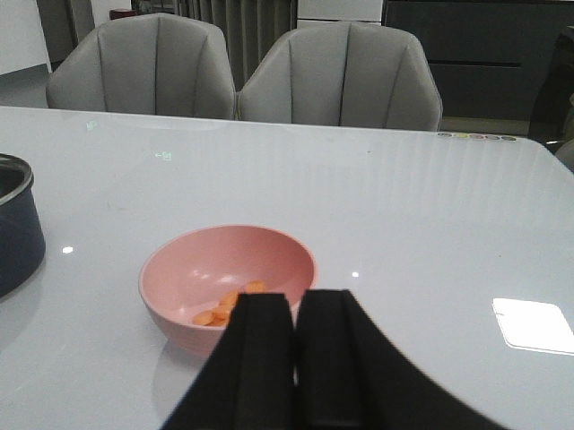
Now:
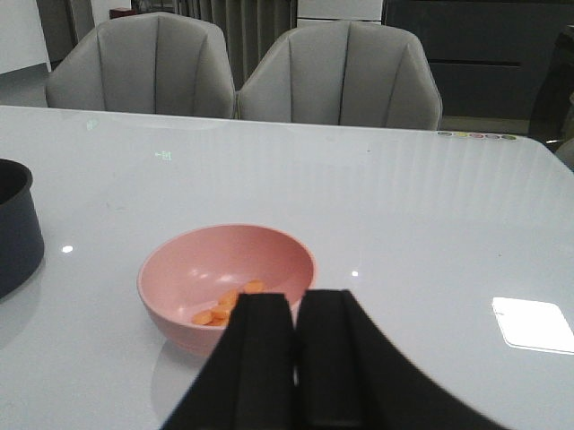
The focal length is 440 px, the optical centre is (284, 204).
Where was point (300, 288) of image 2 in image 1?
[301, 288]
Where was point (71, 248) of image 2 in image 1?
[71, 249]
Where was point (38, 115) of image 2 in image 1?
[38, 115]
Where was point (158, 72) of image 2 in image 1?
[158, 72]
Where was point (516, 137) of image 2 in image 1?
[516, 138]
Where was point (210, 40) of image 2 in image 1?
[210, 41]
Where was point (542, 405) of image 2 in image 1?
[542, 405]
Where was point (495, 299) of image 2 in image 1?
[495, 300]
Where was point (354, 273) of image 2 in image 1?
[354, 274]
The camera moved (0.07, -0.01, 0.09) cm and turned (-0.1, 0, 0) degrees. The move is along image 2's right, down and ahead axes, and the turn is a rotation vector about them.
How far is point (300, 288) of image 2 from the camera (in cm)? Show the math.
Match in image 1: (301, 288)
Lens distortion: small
Corrected for the turn = (301, 288) rotated by (0.1, 0, 0) degrees = (301, 287)
Disparity in x = 301 - 300 = 1 px, too small to triangulate
Estimated depth ≈ 36.1 cm
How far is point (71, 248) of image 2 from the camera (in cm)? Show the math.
Match in image 1: (71, 249)
Lens distortion: small
Corrected for the turn = (71, 249) rotated by (0.1, 0, 0) degrees = (71, 248)
Disparity in x = 71 - 71 = 0 px, too small to triangulate
Estimated depth ≈ 47.1 cm
